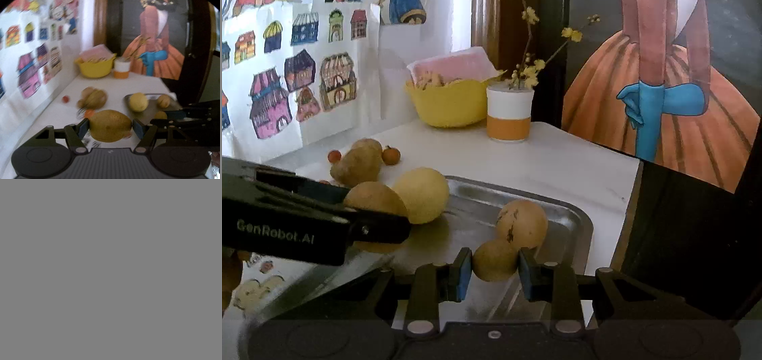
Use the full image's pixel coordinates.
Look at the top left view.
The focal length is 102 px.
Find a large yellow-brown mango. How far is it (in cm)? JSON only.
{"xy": [111, 125], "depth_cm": 13.2}
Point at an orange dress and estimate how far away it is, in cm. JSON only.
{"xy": [169, 67], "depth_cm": 78.4}
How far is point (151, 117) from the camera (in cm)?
28.0
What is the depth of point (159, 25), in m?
0.610
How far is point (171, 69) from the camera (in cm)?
79.0
